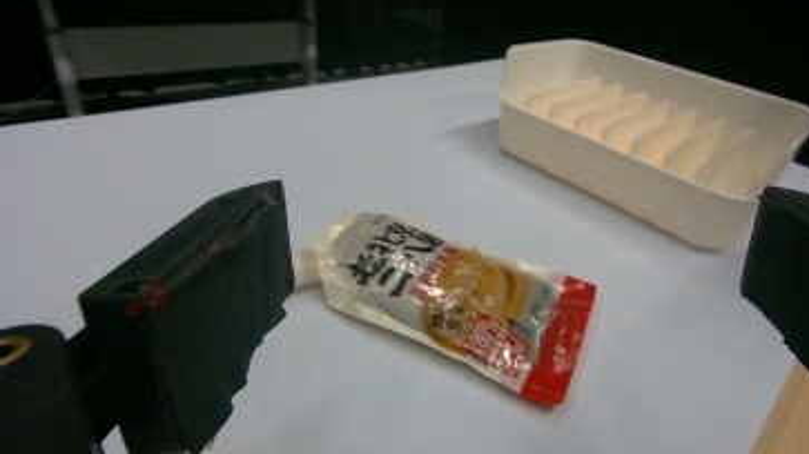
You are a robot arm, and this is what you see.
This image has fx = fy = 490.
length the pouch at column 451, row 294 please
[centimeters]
Maybe 15 cm.

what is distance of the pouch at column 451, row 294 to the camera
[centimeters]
Looks like 25 cm.

